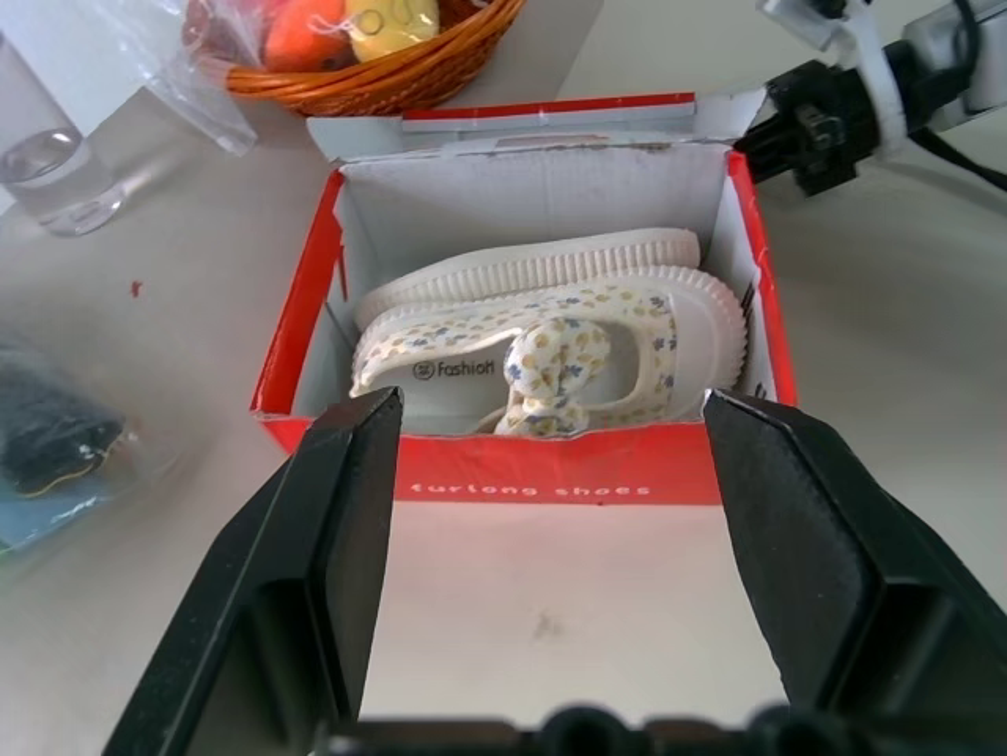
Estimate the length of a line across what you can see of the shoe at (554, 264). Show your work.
Physical size: about 15.6 cm
Endpoints: (360, 301), (696, 238)
Size in pixels = sqrt((696 - 360)^2 + (301 - 238)^2) = 342 px
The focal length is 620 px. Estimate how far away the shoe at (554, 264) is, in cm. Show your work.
Distance = focal length * physical size / size in pixels = 620 * 15.6 / 342 = 28.3 cm
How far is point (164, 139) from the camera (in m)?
0.484
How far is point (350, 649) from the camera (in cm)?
7.0
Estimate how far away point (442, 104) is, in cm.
46.0
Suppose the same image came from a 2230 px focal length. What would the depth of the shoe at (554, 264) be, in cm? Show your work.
Distance = focal length * physical size / size in pixels = 2230 * 15.6 / 342 = 101.7 cm
